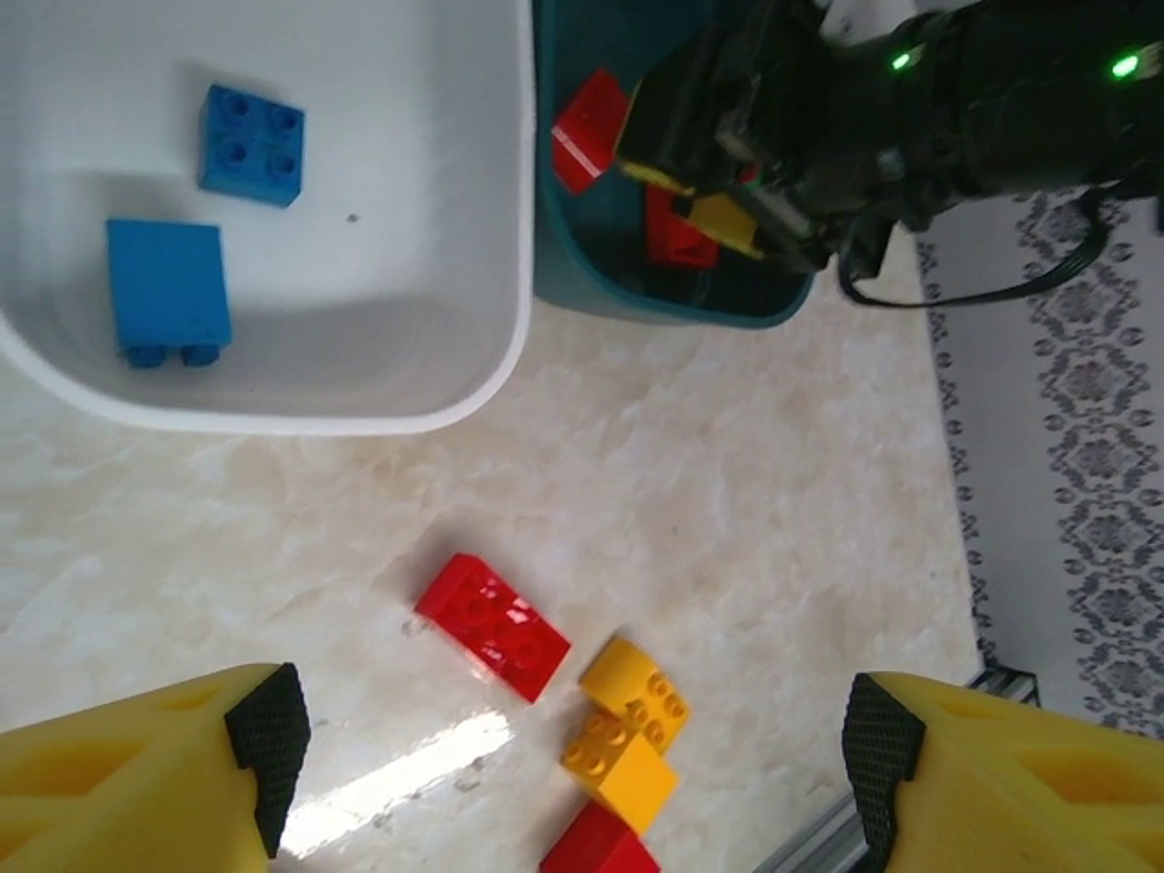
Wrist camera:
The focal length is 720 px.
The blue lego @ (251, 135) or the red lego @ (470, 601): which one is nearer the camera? The blue lego is the nearer one.
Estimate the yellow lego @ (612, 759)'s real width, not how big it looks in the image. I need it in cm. Around 3.3 cm across.
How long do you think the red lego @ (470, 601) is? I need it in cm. Looks like 6.6 cm.
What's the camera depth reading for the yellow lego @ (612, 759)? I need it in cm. 32.0 cm, roughly.
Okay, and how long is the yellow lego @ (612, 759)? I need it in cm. around 4.8 cm
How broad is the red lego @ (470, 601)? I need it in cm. Looks like 3.0 cm.
